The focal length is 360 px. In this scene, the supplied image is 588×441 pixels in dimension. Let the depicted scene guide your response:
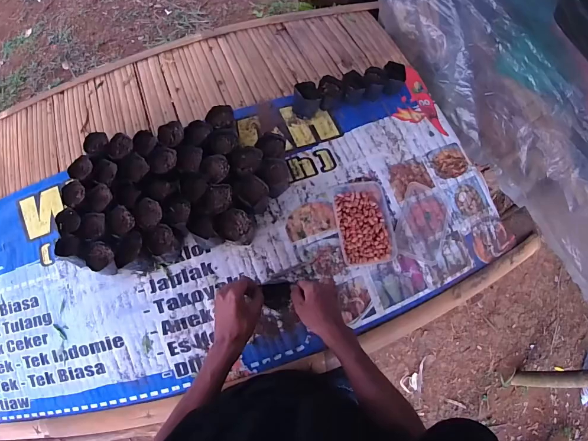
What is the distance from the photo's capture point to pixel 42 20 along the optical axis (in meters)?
2.194

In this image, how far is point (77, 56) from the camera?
2001 mm

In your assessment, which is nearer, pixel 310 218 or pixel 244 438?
pixel 244 438

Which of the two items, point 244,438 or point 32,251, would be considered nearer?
point 244,438

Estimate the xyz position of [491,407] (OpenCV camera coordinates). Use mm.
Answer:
(1006, 915, 1424)

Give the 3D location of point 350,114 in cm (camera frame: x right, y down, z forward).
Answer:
(14.3, -25.4, 85.2)

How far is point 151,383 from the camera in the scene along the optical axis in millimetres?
628

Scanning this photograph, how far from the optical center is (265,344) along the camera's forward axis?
0.682 m

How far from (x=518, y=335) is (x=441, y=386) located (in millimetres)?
496

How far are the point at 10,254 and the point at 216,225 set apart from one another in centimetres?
52.5

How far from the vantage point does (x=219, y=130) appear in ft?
2.421

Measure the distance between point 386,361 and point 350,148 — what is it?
104.0cm

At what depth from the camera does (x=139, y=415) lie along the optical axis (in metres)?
0.611

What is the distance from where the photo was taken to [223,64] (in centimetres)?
87.7

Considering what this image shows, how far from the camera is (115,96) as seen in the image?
818 millimetres

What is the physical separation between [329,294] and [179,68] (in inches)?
26.89

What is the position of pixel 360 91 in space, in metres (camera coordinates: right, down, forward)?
(0.167, -0.304, 0.824)

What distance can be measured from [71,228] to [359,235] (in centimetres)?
59.1

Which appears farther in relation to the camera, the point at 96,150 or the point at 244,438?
the point at 96,150

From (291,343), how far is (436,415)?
45.85 inches

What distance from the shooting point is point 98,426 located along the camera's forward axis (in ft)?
1.923
